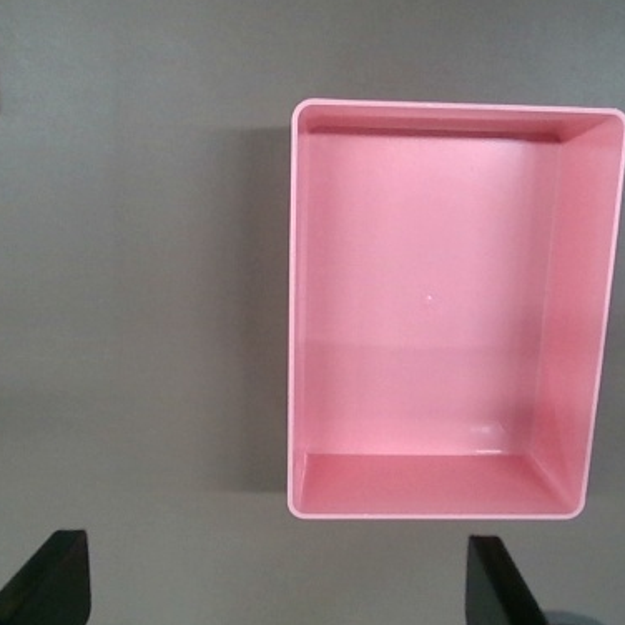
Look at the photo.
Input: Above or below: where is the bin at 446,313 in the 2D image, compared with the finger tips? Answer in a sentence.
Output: The bin at 446,313 appears above the finger tips in the 2D image.
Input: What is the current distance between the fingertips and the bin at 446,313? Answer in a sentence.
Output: The bin at 446,313 is located 17.3 inches from the end effector's fingertips.
